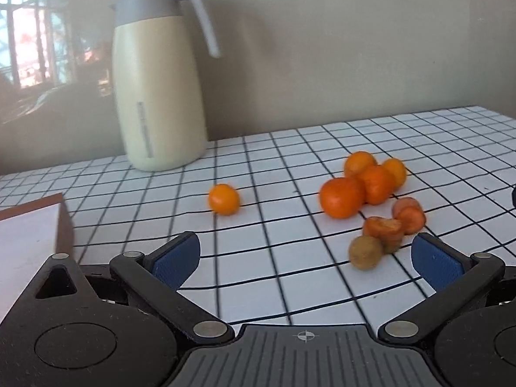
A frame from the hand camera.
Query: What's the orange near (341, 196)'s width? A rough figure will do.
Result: About 4 centimetres.
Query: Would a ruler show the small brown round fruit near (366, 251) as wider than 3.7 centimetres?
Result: No.
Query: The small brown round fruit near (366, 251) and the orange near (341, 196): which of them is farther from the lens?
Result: The orange.
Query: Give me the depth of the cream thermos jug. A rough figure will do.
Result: About 39 centimetres.
